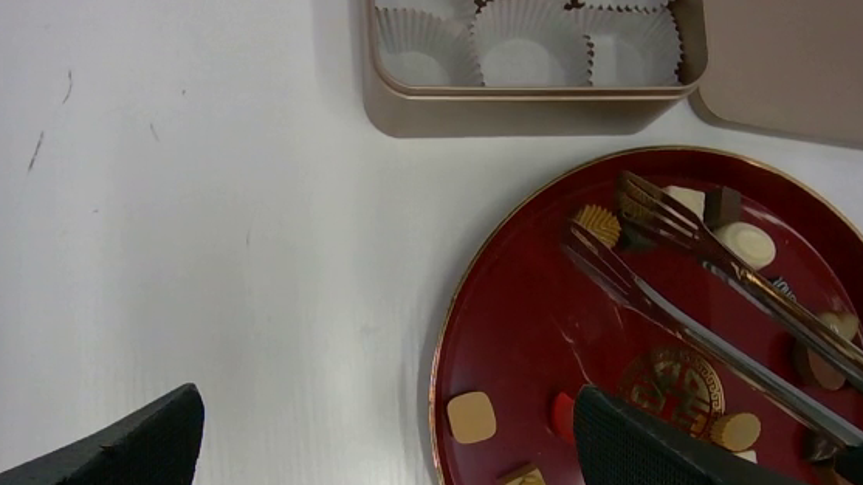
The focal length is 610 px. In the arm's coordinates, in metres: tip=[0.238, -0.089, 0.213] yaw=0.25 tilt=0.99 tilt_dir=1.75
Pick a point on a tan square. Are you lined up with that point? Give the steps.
Tan square: pixel (470, 412)
Going straight down, the gripper lands at: (353, 402)
Offset right in the picture ≈ 0.064 m
Offset up in the picture ≈ -0.006 m
Picture right, in the arm's axes = (cos(yaw), sin(yaw)) = (cos(0.25), sin(0.25)) = (0.969, 0.247)
Picture up, in the arm's axes = (-sin(yaw), cos(yaw)) = (-0.247, 0.969)
Move = offset right × picture right + offset up × picture up = 0.064 × (0.969, 0.247) + (-0.006) × (-0.247, 0.969) = (0.063, 0.010) m
New position = tip + move = (0.238, -0.089) + (0.063, 0.010) = (0.301, -0.079) m
Length of the move = √(0.063² + 0.010²) = 0.064 m
Lined up (within 0.02 m)? 0.064 ≥ 0.02, so no
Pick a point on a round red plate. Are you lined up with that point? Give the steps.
Round red plate: pixel (532, 332)
Going straight down, the gripper lands at: (353, 402)
Offset right in the picture ≈ 0.103 m
Offset up in the picture ≈ 0.041 m
Picture right, in the arm's axes = (cos(yaw), sin(yaw)) = (cos(0.25), sin(0.25)) = (0.969, 0.247)
Picture up, in the arm's axes = (-sin(yaw), cos(yaw)) = (-0.247, 0.969)
Move = offset right × picture right + offset up × picture up = 0.103 × (0.969, 0.247) + 0.041 × (-0.247, 0.969) = (0.090, 0.065) m
New position = tip + move = (0.238, -0.089) + (0.090, 0.065) = (0.328, -0.024) m
Length of the move = √(0.090² + 0.065²) = 0.111 m
Lined up (within 0.02 m)? 0.111 ≥ 0.02, so no
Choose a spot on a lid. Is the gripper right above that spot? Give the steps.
Lid: pixel (800, 34)
Going straight down, the gripper lands at: (353, 402)
Offset right in the picture ≈ 0.287 m
Offset up in the picture ≈ 0.236 m
Picture right, in the arm's axes = (cos(yaw), sin(yaw)) = (cos(0.25), sin(0.25)) = (0.969, 0.247)
Picture up, in the arm's axes = (-sin(yaw), cos(yaw)) = (-0.247, 0.969)
Move = offset right × picture right + offset up × picture up = 0.287 × (0.969, 0.247) + 0.236 × (-0.247, 0.969) = (0.220, 0.300) m
New position = tip + move = (0.238, -0.089) + (0.220, 0.300) = (0.458, 0.211) m
Length of the move = √(0.220² + 0.300²) = 0.372 m
Lined up (within 0.02 m)? 0.372 ≥ 0.02, so no
